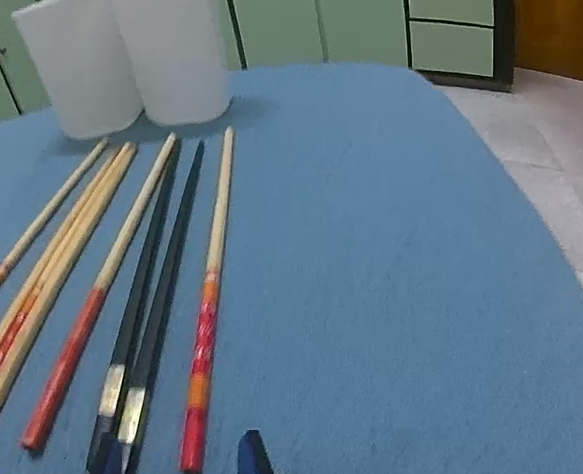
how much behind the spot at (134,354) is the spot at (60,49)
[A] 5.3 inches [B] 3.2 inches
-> [A]
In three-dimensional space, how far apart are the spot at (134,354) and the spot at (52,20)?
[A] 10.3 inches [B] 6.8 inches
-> [A]
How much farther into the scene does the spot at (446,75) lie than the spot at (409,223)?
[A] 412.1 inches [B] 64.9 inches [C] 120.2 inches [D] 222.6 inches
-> [B]
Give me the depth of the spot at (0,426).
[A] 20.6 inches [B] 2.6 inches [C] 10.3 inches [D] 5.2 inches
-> [D]
